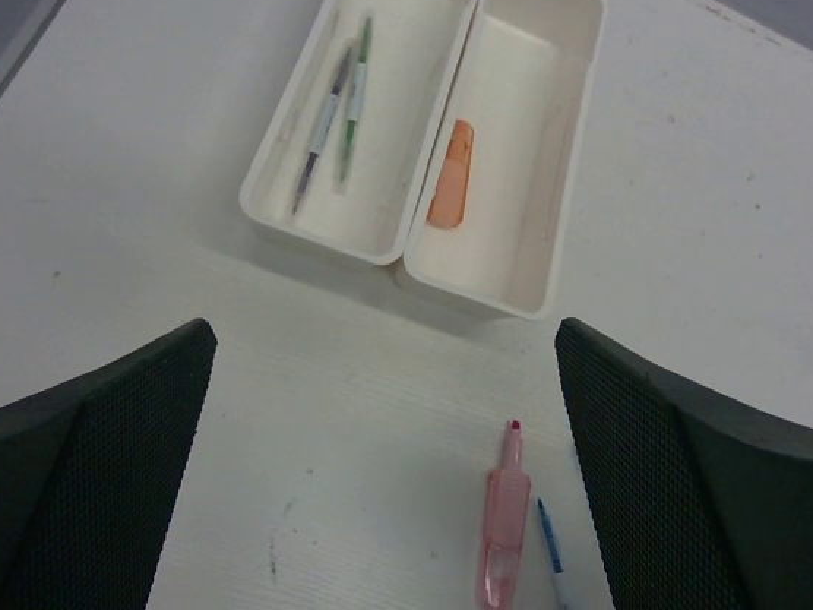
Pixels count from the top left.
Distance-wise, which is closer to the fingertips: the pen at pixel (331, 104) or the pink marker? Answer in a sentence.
The hand is nearer to either the pen at pixel (331, 104) or the pink marker, and that one is the pink marker.
